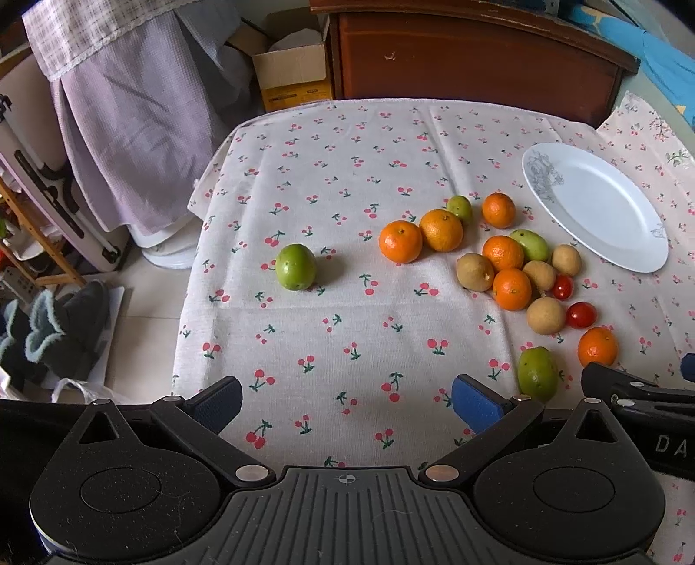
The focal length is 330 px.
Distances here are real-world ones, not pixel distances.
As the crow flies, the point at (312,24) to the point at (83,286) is 861 mm.
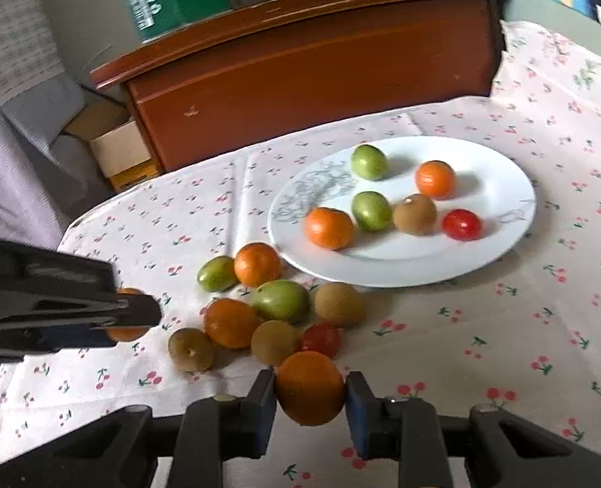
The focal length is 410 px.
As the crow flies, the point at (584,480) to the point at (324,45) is 456 mm.
